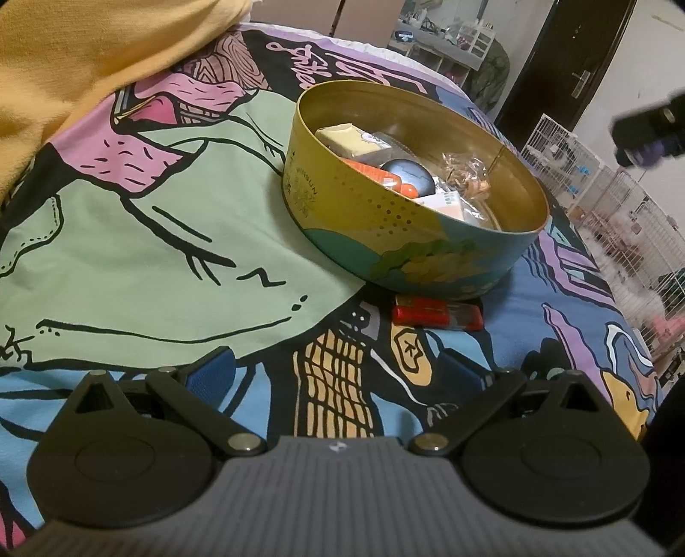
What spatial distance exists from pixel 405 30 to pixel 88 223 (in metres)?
2.431

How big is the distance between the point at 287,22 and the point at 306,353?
2224mm

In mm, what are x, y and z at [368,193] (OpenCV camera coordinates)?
(19, -51, 200)

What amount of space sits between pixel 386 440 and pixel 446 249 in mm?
167

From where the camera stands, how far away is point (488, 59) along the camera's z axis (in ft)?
7.220

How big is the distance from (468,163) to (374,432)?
32.5 centimetres

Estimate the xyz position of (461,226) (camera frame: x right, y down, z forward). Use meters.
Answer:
(0.078, -0.029, 0.192)

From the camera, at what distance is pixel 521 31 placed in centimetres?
203.3

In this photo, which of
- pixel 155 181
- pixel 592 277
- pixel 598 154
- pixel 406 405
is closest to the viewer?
pixel 406 405

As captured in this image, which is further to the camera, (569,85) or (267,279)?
(569,85)

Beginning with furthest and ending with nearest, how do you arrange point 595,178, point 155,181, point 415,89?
1. point 595,178
2. point 415,89
3. point 155,181

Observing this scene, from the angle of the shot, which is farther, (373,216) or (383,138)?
(383,138)

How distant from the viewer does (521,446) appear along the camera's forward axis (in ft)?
0.169

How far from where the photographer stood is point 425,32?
1.876m

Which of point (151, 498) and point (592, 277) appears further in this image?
point (592, 277)

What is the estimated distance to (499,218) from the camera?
0.360 meters

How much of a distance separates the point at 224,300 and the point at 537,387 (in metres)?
0.181

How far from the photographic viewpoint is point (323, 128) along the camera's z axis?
1.096ft

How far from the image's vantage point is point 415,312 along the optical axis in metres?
0.227

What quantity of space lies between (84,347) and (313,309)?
0.148 metres

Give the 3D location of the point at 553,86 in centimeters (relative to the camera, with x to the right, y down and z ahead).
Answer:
(179.5, -154.9, 186.6)

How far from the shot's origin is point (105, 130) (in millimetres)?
255

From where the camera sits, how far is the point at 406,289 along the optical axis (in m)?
0.244
